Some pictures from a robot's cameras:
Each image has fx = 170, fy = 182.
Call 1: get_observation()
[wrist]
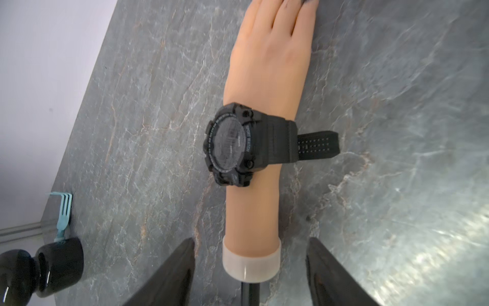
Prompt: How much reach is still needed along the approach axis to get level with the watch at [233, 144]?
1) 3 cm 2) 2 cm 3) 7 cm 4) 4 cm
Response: 4)

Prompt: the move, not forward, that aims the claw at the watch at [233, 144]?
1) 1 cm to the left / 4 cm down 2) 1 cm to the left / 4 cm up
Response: 2)

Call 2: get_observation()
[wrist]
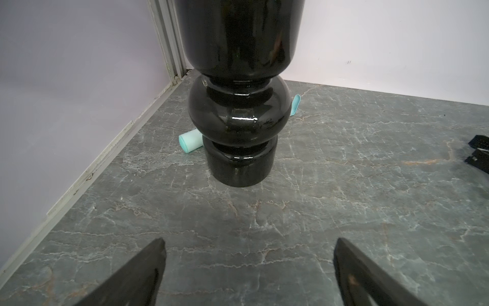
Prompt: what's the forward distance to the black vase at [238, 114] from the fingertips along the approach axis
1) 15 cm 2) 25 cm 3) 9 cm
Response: 3)

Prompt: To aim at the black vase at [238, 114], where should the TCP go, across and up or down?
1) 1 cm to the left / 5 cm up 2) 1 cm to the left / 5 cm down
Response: 1)

